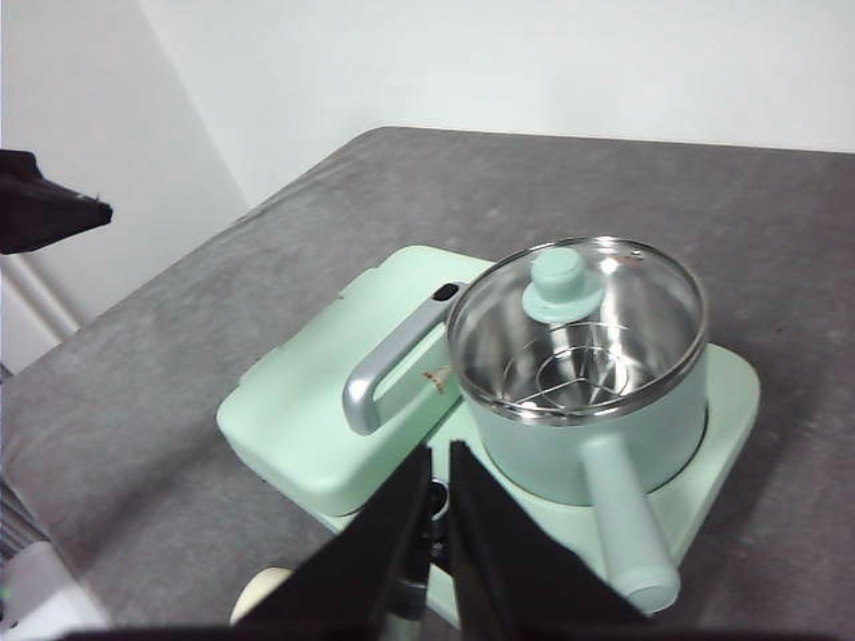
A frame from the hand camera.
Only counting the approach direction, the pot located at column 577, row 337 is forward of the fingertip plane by 10.4 inches.
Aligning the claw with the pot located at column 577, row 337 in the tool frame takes 3.6 inches right and 3.3 inches down.
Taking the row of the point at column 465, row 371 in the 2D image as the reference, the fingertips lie below it.
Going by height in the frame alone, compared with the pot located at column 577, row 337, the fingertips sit lower.
